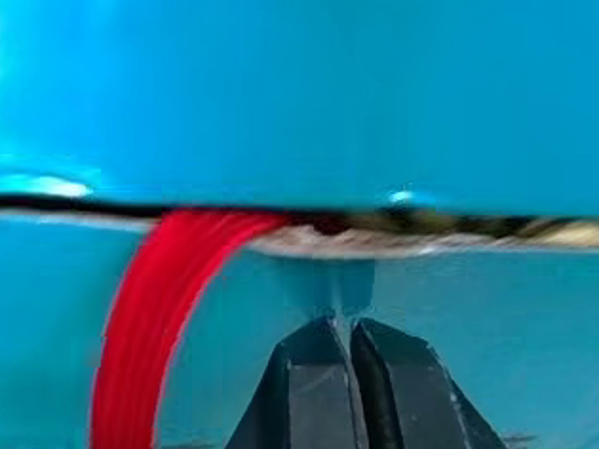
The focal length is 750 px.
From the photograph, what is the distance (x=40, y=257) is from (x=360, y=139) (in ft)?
0.124

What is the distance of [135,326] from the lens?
0.287ft

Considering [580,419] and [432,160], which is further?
[580,419]

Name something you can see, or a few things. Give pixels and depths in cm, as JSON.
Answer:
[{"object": "red strap", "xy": [151, 383], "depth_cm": 9.0}]

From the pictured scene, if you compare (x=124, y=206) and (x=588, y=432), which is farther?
(x=588, y=432)

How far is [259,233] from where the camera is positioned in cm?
8.3

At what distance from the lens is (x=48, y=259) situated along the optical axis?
0.085 meters

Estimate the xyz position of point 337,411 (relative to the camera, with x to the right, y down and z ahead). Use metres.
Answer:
(0.004, 0.018, 0.071)

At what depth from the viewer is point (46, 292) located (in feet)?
0.288

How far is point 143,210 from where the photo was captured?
0.278 ft

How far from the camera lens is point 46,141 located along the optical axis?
0.077 m

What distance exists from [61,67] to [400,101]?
35mm

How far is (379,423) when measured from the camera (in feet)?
0.238

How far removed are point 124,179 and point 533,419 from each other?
0.092 m

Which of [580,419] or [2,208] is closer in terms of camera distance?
[2,208]

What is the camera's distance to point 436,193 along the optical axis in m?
0.085

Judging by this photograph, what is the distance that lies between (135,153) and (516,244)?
4.8 centimetres

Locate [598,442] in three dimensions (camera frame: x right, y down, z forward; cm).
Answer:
(6.0, 4.3, 14.7)
